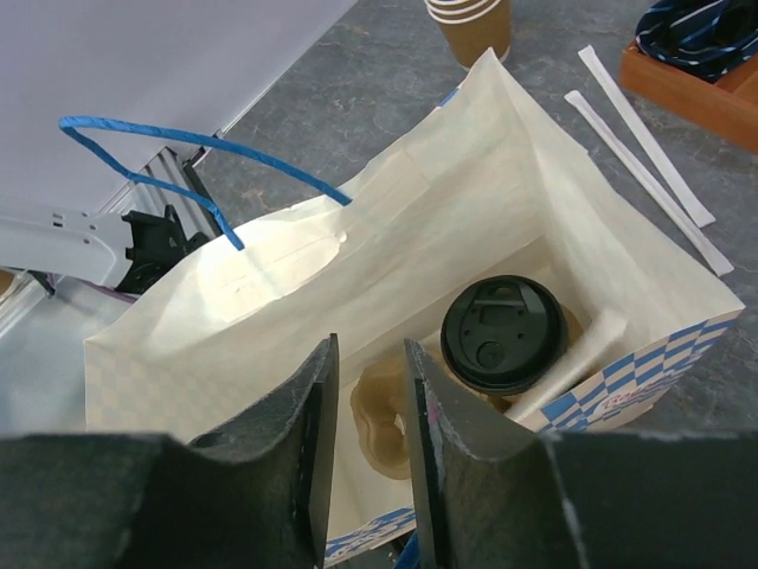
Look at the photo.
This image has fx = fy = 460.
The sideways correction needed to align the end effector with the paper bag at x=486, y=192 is 69 mm to the right.
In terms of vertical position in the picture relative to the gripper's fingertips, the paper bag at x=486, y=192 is further up.
